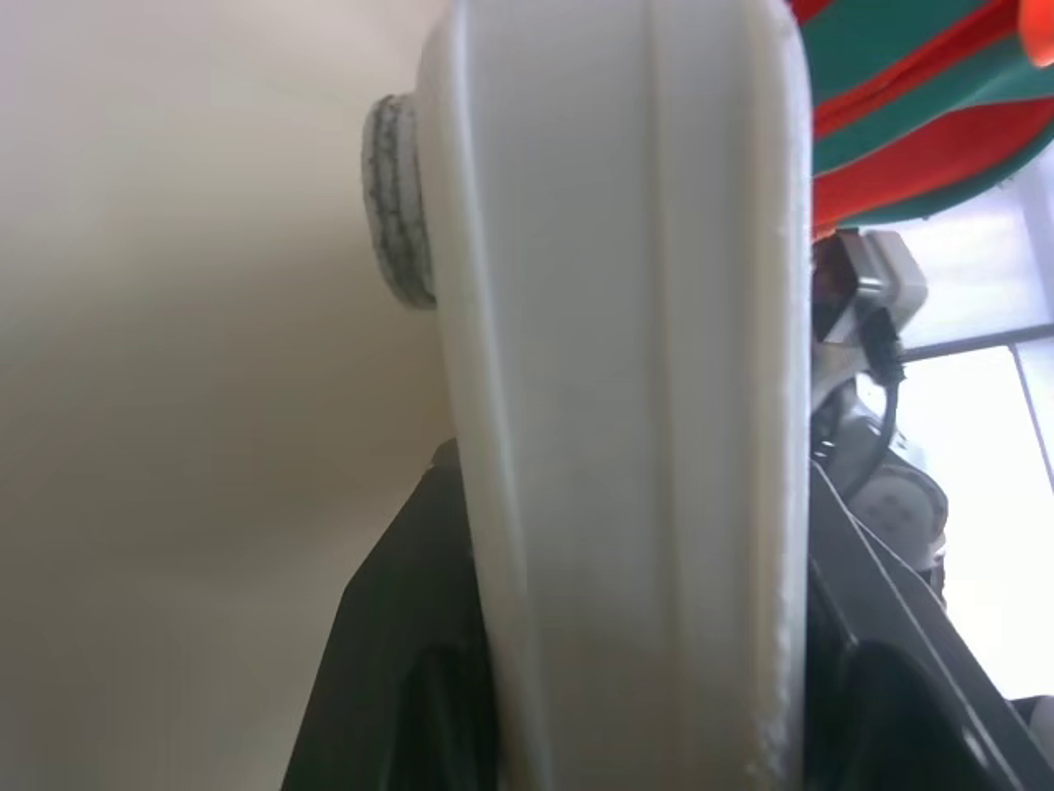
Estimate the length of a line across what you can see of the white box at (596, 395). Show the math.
Physical size ≈ 3.1 cm
Endpoints: (450, 395), (807, 395)
Size in the image = 807 - 450 = 357 px
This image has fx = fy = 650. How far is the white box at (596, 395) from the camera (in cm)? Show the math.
Distance from the camera = focal length * physical size / size in the image = 650 * 3.1 / 357 = 5.6 cm
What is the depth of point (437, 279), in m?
0.059
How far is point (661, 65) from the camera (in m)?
0.055
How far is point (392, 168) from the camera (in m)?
0.062
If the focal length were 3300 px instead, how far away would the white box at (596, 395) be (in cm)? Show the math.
Distance from the camera = focal length * physical size / size in the image = 3300 * 3.1 / 357 = 28.7 cm
